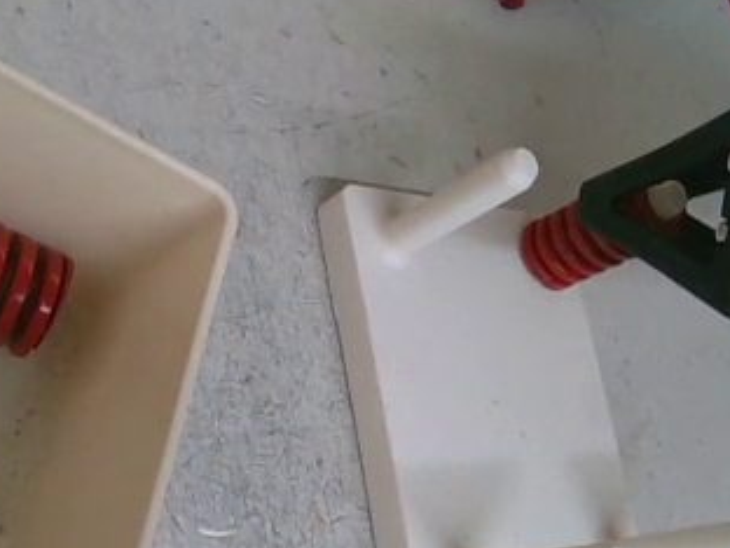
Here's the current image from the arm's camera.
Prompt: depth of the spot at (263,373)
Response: 294 millimetres

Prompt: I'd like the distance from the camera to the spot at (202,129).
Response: 314 millimetres

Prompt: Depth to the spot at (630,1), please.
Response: 535 millimetres

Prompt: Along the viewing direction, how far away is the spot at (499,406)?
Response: 336 millimetres

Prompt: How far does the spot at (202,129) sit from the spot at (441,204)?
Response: 84 millimetres

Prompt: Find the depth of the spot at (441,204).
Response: 303 millimetres

